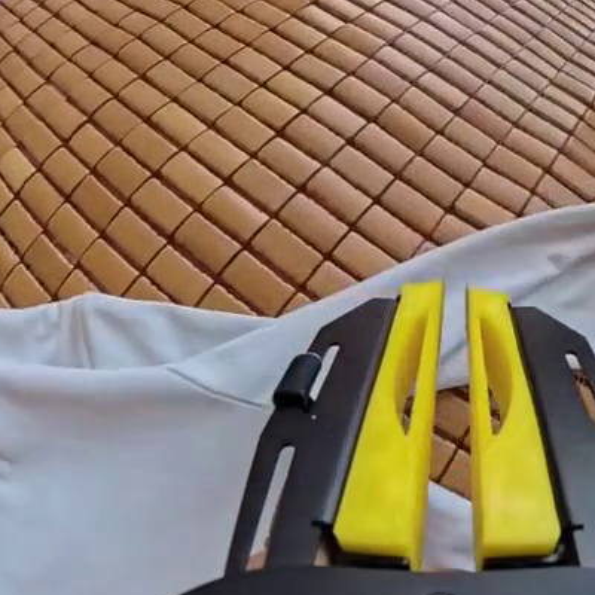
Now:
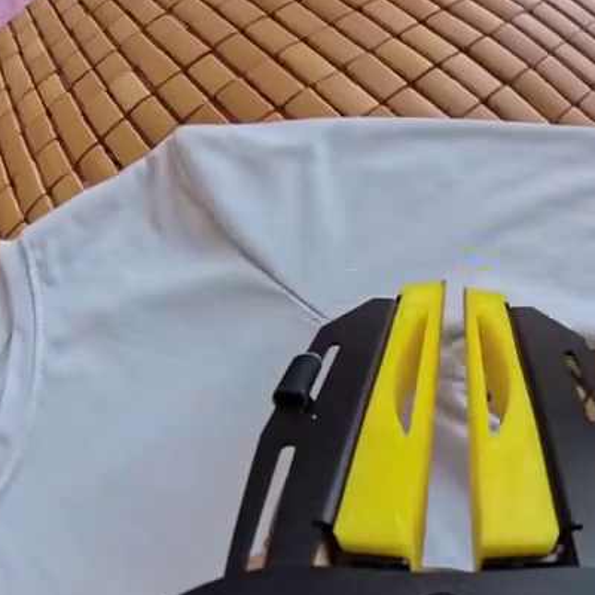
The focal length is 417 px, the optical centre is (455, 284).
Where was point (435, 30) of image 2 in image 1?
[299, 75]
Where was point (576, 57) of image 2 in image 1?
[439, 84]
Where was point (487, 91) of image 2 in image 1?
[352, 131]
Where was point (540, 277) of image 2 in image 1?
hidden
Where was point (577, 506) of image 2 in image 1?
on the gripper
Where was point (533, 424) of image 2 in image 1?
on the gripper
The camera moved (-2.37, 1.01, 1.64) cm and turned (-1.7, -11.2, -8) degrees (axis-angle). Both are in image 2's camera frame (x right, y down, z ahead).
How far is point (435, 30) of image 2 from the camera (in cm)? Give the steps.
Same point in image 1: (299, 75)
Lens distortion: too large to triangulate
Estimated depth ≈ 28.5 cm
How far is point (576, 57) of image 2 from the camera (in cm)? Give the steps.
Same point in image 1: (439, 84)
Lens distortion: too large to triangulate
Estimated depth ≈ 29.9 cm
